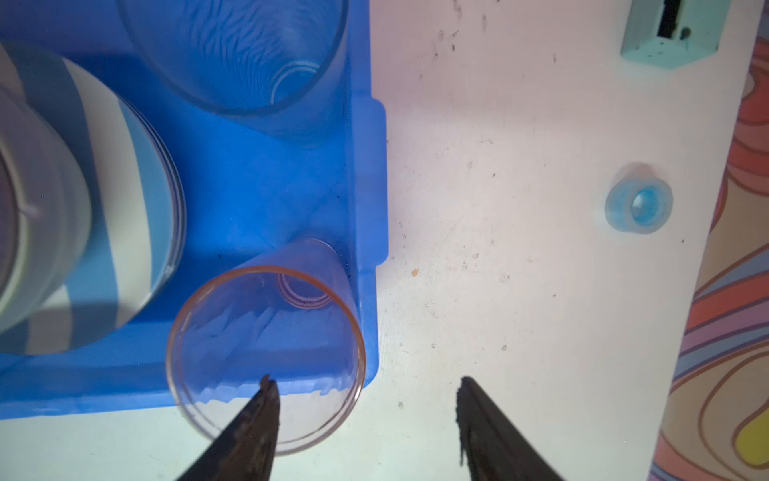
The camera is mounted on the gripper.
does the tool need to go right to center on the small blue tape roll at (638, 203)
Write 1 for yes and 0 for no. 1
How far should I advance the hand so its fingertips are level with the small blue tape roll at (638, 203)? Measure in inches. 7.6 inches.
